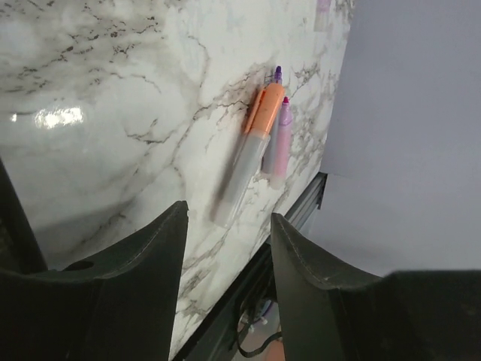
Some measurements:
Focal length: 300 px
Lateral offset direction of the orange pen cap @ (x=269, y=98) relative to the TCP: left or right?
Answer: Right!
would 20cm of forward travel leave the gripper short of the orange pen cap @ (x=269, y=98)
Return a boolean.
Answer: false
